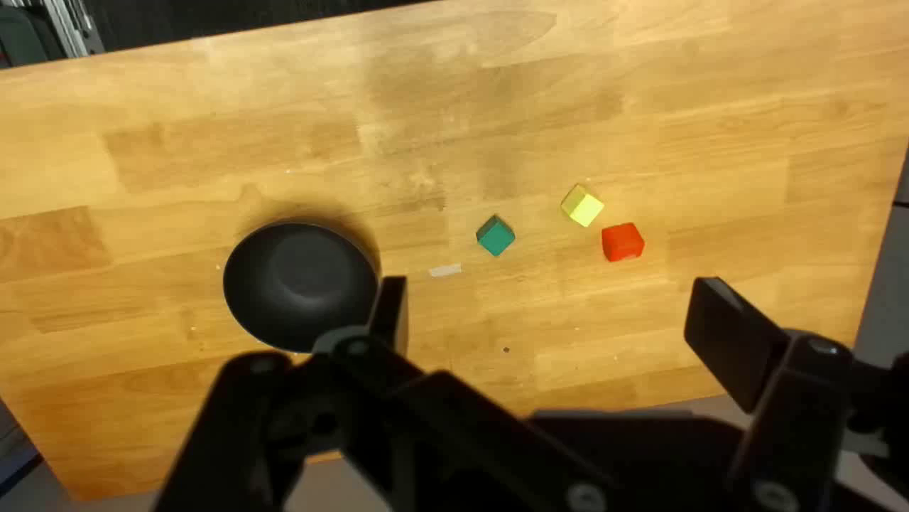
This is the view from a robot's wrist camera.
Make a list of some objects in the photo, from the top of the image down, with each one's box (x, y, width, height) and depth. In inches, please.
- yellow cube: [561, 184, 43, 43], 24.1 in
- green cube: [477, 215, 38, 42], 24.6 in
- black bowl: [223, 222, 155, 130], 25.1 in
- red cube: [602, 223, 43, 39], 25.2 in

